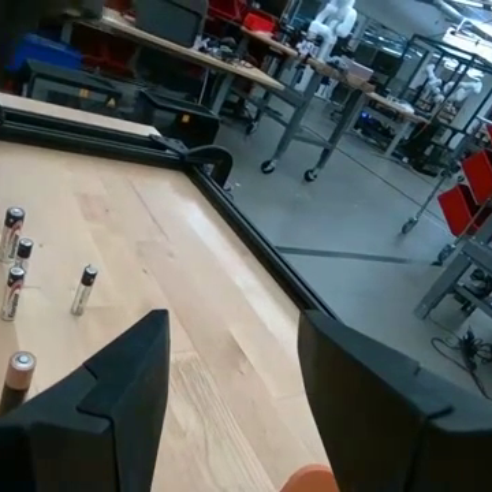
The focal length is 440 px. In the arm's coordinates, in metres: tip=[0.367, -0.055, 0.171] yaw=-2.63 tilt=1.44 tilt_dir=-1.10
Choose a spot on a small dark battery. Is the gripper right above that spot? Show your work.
Small dark battery: at (21, 364)
Where the gripper would land: below the image
Gap right in the image: about -0.065 m
Gap up in the image: about 0.082 m
Image right, in the arm's axes = (cos(yaw), sin(yaw)) = (cos(-2.63), sin(-2.63)) = (-0.872, -0.490)
Image up, in the arm's axes = (-sin(yaw), cos(yaw)) = (0.490, -0.872)
Move = gap right * image right + gap up * image up = -0.065 * (-0.872, -0.490) + 0.082 * (0.490, -0.872) = (0.097, -0.040) m
New position = tip + move = (0.367, -0.055) + (0.097, -0.040) = (0.464, -0.095) m
Distance to move = sqrt(0.097^2 + (-0.040)^2) = 0.105 m
Lined up (within 0.02 m)? 0.105 >= 0.02, so no
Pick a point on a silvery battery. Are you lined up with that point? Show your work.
Silvery battery: at (15, 216)
Where the gripper would land: below the image
Gap right in the image: about -0.116 m
Gap up in the image: about 0.213 m
Image right, in the arm's axes = (cos(yaw), sin(yaw)) = (cos(-2.63), sin(-2.63)) = (-0.872, -0.490)
Image up, in the arm's axes = (-sin(yaw), cos(yaw)) = (0.490, -0.872)
Move = gap right * image right + gap up * image up = -0.116 * (-0.872, -0.490) + 0.213 * (0.490, -0.872) = (0.206, -0.129) m
New position = tip + move = (0.367, -0.055) + (0.206, -0.129) = (0.573, -0.184) m
Distance to move = sqrt(0.206^2 + (-0.129)^2) = 0.243 m
Lined up (within 0.02 m)? 0.243 >= 0.02, so no
